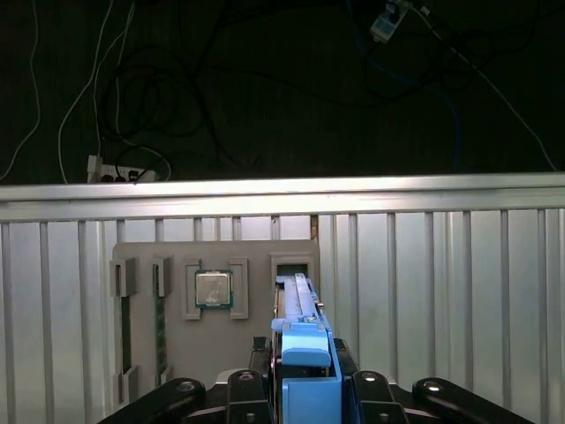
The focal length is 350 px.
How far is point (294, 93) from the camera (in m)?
1.181
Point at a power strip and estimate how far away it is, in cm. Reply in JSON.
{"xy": [101, 172], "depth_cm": 116.2}
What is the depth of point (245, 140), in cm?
118.1
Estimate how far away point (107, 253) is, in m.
0.357
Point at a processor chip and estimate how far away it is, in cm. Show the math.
Location: (213, 283)
Edge pixels: (213, 271), (213, 307)
Size in pixels = 307 - 271 = 36 px
Actual size ≈ 3.5 cm
Distance from the camera = focal length * actual size / size in pixels = 350 * 3.5 / 36 = 34.0 cm
